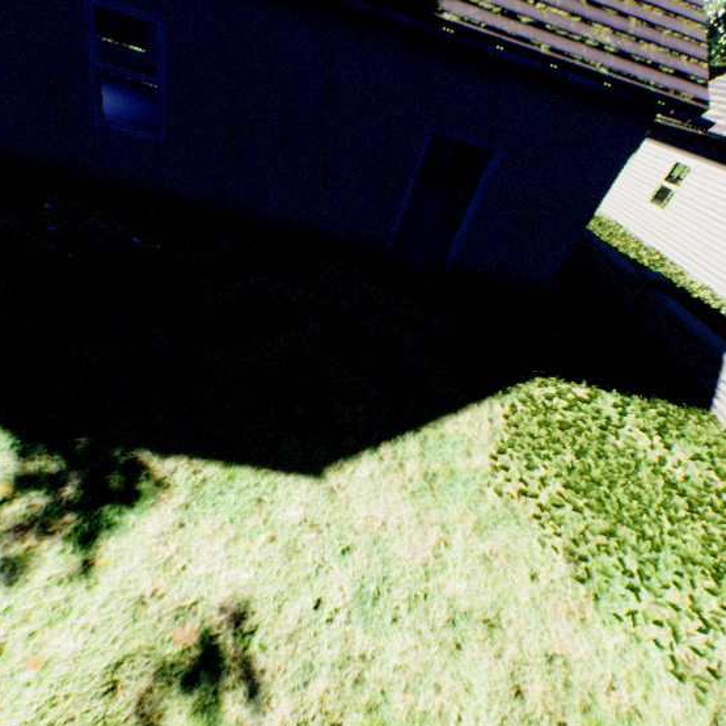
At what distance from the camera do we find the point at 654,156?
1544 cm

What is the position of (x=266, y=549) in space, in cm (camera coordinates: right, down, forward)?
(-72, 137, 306)

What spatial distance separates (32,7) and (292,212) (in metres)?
4.25

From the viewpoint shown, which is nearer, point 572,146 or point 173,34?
point 173,34

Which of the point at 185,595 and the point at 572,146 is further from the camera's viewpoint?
the point at 572,146

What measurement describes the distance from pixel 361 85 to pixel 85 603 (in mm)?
6695

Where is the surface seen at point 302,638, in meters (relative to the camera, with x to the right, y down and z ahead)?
(-0.40, 1.77, 2.70)

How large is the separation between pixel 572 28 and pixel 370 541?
23.3 ft

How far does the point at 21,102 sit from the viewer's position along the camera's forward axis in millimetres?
5889

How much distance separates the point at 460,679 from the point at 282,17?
7380 millimetres

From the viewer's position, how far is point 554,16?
5846 mm

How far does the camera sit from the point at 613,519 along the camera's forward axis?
4276 mm

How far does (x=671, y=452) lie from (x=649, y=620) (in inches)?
101

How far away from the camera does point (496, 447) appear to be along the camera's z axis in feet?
15.3

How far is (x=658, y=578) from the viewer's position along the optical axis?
3.92m

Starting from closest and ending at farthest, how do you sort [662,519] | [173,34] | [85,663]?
1. [85,663]
2. [662,519]
3. [173,34]

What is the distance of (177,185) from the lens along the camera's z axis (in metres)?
6.72

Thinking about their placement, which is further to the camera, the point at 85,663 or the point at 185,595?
the point at 185,595

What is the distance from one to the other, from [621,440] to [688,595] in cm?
190

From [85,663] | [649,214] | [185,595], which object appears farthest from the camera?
[649,214]

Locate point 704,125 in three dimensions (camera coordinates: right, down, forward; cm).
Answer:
(479, -336, 615)

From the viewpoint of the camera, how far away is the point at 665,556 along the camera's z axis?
4179 millimetres

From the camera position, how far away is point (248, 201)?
6.93 metres
